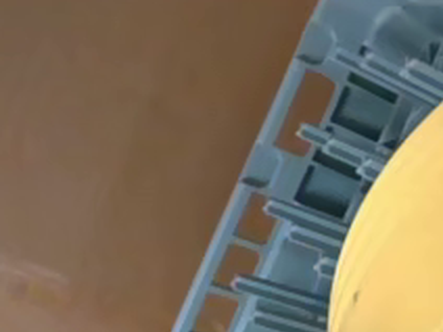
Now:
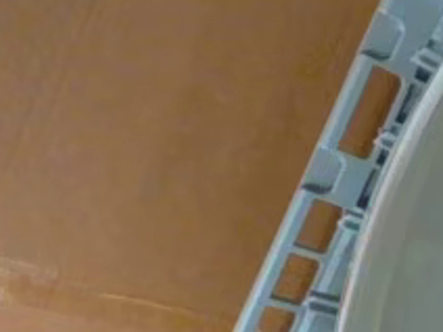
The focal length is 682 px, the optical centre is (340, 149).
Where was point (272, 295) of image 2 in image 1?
[213, 283]
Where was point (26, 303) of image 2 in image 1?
[4, 295]
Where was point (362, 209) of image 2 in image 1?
[302, 203]
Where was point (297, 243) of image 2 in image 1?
[237, 234]
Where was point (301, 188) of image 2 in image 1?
[240, 183]
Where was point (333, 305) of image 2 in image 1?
[277, 292]
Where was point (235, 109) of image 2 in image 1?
[199, 118]
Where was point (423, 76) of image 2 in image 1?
[354, 79]
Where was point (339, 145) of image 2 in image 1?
[275, 142]
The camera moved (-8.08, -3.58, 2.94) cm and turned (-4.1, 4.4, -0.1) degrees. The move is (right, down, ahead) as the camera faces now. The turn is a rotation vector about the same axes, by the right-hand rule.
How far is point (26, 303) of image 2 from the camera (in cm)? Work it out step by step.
Match in image 1: (4, 295)
Lens distortion: small
Corrected for the turn = (4, 295) rotated by (4.1, -4.4, 0.1) degrees = (-59, 249)
Shift in x = -59 - 26 = -85 px
Pixels from centre = -59 - 340 = -399 px
Depth = (focal length * move right - pixels from centre * move ahead) / shift = (682 * (-8.08) - (-399) * 2.94) / (-85) = (-5510.56 - (-1173.06)) / (-85) = -4337.5 / (-85) = 51.0 cm
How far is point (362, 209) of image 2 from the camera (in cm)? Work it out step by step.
Match in image 1: (302, 203)
Lens distortion: small
Corrected for the turn = (302, 203) rotated by (4.1, -4.4, 0.1) degrees = (249, 154)
Shift in x = 249 - 362 = -113 px
Pixels from centre = 249 - 340 = -91 px
Depth = (focal length * move right - pixels from centre * move ahead) / shift = (682 * (-8.08) - (-91) * 2.94) / (-113) = (-5510.56 - (-267.54)) / (-113) = -5243.02 / (-113) = 46.4 cm
